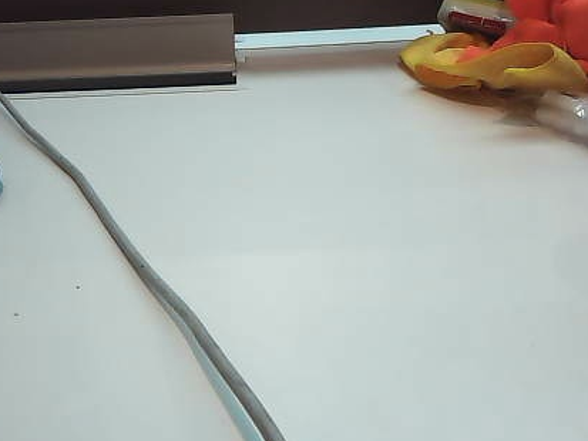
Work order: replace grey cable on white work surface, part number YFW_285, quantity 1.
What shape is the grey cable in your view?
It is long and thin, with a gentle curve.
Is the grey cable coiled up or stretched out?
Stretched out.
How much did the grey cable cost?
Can't tell from the photo.
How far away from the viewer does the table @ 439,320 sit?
About 35.2 cm
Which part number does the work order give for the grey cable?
YFW_285
